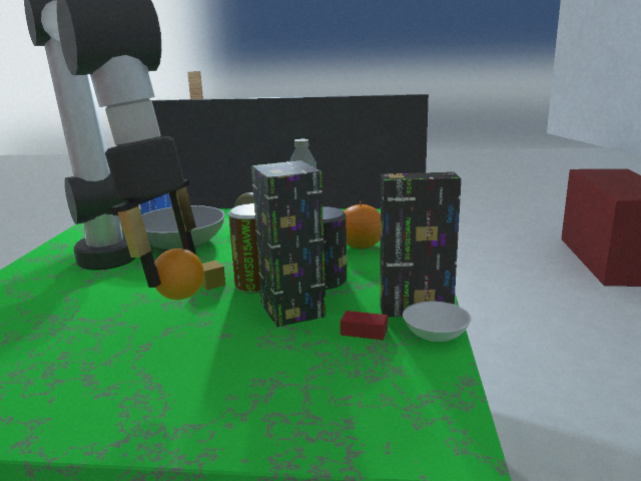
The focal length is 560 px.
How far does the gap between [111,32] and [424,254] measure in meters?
0.439

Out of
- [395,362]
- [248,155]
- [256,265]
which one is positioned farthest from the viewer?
[248,155]

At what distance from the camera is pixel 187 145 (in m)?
1.491

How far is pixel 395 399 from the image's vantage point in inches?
22.67

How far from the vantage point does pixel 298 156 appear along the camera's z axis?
3.784ft

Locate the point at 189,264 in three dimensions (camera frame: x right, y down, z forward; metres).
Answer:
(-0.151, 0.027, 0.645)

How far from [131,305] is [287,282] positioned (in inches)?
9.91

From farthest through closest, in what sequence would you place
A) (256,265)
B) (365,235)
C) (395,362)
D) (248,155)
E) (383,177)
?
(248,155)
(365,235)
(256,265)
(383,177)
(395,362)

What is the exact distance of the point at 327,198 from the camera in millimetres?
1502

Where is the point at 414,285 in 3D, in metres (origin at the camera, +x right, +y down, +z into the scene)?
(0.123, 0.058, 0.730)

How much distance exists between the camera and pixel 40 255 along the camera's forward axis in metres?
1.016

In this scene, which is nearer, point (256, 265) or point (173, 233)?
point (256, 265)

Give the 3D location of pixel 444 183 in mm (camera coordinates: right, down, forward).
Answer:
(152, -70, 685)

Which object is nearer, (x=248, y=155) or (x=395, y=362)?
(x=395, y=362)

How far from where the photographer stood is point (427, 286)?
28.77 inches

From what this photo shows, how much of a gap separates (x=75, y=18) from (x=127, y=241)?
0.227 metres

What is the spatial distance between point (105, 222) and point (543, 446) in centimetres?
121.6

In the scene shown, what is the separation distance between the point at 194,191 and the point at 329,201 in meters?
0.371

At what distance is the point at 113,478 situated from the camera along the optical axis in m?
0.499

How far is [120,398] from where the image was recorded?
0.592 metres

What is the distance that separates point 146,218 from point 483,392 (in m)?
0.730

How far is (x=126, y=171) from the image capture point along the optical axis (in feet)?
1.949

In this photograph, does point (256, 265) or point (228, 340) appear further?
point (256, 265)
